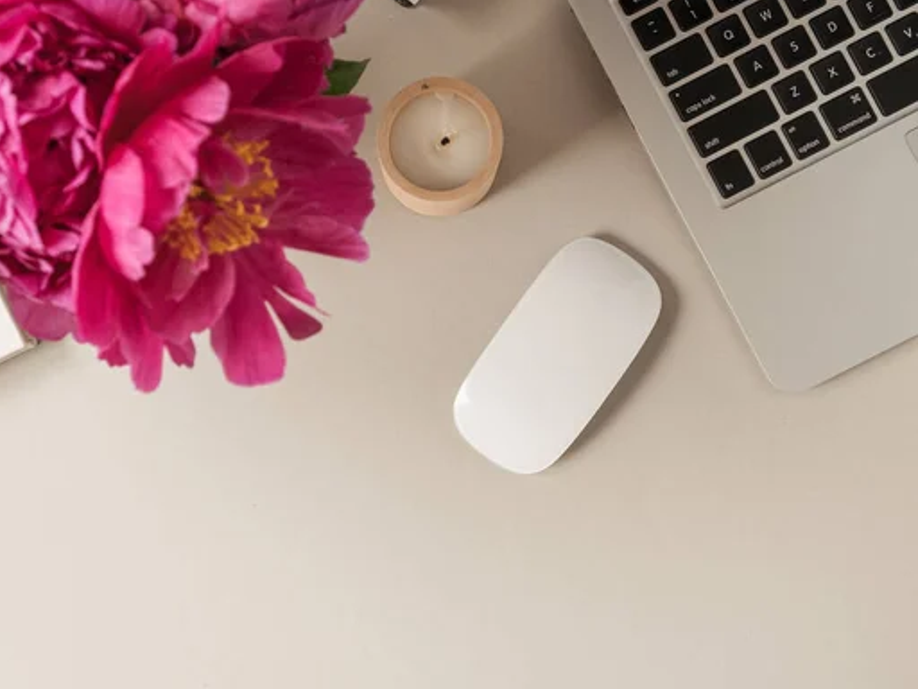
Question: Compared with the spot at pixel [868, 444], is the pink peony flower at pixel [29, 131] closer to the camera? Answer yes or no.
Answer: yes

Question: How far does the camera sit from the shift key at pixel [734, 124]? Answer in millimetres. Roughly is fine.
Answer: 675

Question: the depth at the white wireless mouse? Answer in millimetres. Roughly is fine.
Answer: 696

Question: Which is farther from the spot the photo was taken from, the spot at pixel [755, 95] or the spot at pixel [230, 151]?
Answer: spot at pixel [755, 95]

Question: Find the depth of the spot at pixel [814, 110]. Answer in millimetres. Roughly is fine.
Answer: 672

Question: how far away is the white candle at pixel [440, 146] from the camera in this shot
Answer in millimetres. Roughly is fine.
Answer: 691

